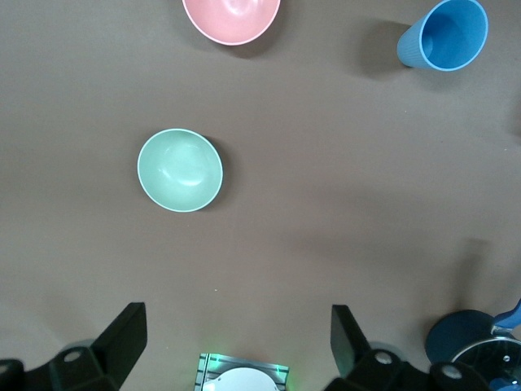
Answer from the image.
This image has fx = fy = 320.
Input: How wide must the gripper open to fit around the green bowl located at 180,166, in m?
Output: Probably around 0.134 m.
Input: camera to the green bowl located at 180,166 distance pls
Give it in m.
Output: Looks like 0.541 m.
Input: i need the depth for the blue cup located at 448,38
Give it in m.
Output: I'd estimate 0.446 m.
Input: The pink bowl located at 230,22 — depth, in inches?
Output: Somewhere near 18.3 in.
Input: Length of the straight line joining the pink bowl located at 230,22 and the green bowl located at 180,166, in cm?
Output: That's roughly 24.0 cm.
